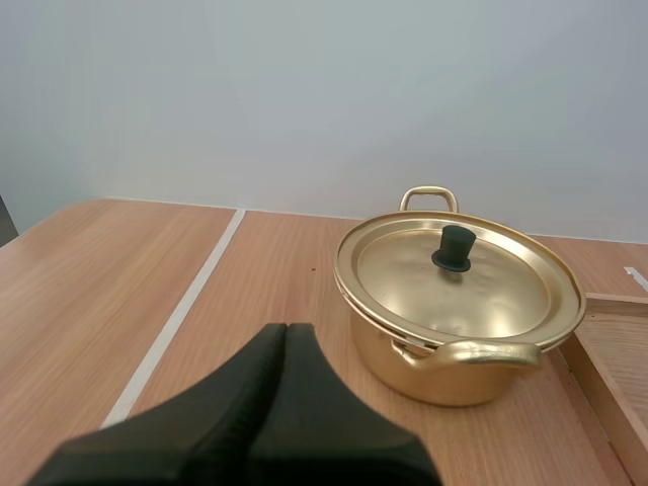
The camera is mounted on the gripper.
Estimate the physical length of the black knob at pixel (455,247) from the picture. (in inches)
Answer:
1.3 inches
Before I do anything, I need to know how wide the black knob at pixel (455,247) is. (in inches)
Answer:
0.8 inches
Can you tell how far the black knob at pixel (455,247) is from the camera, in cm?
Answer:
26.8 centimeters
